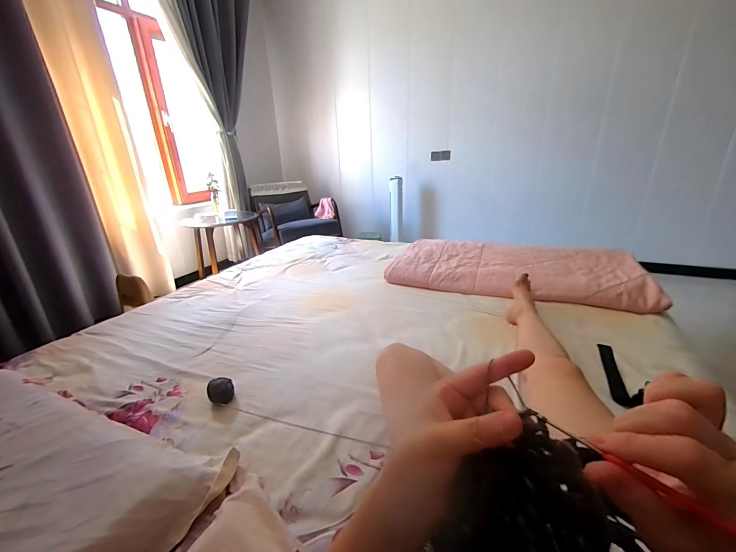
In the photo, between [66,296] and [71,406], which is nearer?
[71,406]

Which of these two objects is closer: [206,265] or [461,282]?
[461,282]

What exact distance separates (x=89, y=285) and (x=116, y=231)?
388 millimetres

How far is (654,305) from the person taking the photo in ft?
3.281

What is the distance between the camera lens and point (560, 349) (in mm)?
759

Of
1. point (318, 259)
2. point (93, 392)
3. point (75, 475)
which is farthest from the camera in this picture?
point (318, 259)

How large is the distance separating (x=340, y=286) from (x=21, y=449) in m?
0.937

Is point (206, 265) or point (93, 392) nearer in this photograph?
point (93, 392)

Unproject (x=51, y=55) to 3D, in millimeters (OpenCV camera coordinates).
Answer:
(-1707, -1190, 1723)

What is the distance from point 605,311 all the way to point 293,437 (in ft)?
3.365

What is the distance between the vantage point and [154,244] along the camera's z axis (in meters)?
2.229

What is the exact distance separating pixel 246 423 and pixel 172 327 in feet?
1.729

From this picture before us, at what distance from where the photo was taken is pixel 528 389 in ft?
2.250

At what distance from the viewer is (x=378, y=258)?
1583 millimetres

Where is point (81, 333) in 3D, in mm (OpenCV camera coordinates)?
(-934, 186, 1042)

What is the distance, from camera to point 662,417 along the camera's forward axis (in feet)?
0.545

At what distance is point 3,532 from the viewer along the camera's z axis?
41.8cm

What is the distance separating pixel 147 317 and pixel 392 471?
1.165m

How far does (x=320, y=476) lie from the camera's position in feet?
1.869

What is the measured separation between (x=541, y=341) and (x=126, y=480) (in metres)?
0.837

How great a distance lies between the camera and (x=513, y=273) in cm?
120.5

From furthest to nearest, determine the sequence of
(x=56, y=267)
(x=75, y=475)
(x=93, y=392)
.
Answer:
(x=56, y=267)
(x=93, y=392)
(x=75, y=475)

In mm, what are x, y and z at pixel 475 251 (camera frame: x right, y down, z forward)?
(482, -110, 1439)
